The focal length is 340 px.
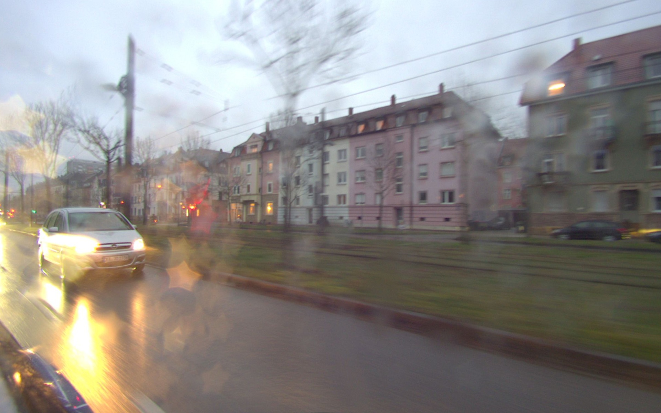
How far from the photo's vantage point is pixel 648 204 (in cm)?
2710

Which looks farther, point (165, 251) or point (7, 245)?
point (7, 245)

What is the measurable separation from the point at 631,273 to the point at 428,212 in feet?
105

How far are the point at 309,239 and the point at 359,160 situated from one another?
27.7 m

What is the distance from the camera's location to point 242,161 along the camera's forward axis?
2444 inches

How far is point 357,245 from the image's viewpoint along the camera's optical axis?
15.2 metres

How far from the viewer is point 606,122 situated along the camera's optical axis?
28294mm

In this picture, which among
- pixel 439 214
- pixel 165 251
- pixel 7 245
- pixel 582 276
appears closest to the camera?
pixel 582 276

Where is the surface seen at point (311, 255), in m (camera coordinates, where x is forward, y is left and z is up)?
(10.52, 0.43, -1.48)

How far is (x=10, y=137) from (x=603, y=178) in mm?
44920

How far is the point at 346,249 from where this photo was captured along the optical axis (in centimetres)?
1320

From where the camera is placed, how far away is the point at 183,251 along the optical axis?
39.5 feet

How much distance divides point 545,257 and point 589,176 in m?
25.0

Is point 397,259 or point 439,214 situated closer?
point 397,259

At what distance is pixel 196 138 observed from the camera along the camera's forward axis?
33.3m

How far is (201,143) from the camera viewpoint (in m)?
33.9

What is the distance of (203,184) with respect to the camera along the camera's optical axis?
79.1 meters

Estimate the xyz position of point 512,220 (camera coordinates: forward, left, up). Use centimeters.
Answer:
(5075, -2758, -217)

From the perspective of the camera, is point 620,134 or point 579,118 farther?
point 579,118

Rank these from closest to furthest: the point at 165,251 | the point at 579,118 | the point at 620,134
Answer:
the point at 165,251 < the point at 620,134 < the point at 579,118

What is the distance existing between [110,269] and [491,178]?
44464 mm

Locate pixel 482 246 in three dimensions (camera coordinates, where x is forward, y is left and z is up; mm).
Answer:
(15204, -6938, -1790)

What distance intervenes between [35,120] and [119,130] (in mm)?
12321
